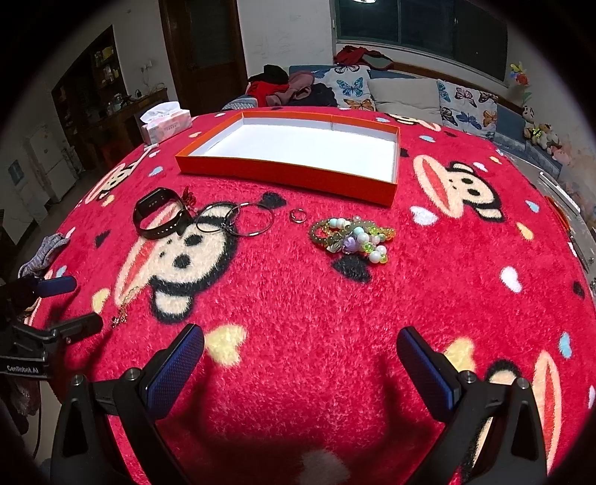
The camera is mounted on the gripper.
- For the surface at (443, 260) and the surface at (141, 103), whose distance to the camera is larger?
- The surface at (141, 103).
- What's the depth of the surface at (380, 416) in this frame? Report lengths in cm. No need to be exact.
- 10 cm.
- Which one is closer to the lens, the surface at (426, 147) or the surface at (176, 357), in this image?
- The surface at (176, 357).
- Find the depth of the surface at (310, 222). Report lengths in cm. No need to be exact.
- 22 cm.
